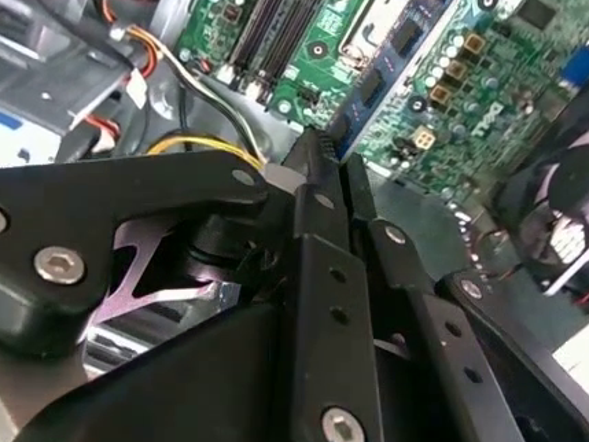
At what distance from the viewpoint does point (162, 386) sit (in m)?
0.069

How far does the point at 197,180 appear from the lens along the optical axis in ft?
0.356

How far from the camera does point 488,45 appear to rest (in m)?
0.336

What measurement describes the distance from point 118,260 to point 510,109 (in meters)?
0.322

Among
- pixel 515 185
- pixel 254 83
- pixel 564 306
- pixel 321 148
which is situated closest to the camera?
pixel 321 148

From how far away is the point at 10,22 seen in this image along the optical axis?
0.340m

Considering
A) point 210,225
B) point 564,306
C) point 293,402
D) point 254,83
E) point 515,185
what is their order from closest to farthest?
point 293,402 → point 210,225 → point 564,306 → point 515,185 → point 254,83

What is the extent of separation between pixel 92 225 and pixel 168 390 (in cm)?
3.0

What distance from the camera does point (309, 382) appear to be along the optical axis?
7.1 centimetres

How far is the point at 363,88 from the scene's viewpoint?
0.551ft

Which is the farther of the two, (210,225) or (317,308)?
(210,225)

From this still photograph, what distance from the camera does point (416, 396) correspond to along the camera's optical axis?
8.9cm

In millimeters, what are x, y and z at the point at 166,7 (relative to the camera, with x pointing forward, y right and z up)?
(335, -80, 134)

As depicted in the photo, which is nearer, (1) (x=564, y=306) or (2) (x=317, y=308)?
(2) (x=317, y=308)

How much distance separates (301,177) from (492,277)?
231 mm

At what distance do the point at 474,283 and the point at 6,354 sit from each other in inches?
3.84

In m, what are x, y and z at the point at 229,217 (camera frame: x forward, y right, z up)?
(0.112, -0.013, 0.001)

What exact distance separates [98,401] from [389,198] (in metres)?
0.332

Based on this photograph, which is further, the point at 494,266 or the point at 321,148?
the point at 494,266

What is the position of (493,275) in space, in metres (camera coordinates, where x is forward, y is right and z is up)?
(0.335, 0.121, -0.033)

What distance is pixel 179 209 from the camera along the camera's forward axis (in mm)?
100

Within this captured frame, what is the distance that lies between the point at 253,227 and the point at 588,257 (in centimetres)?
19.2

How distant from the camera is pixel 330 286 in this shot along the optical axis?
0.301 feet
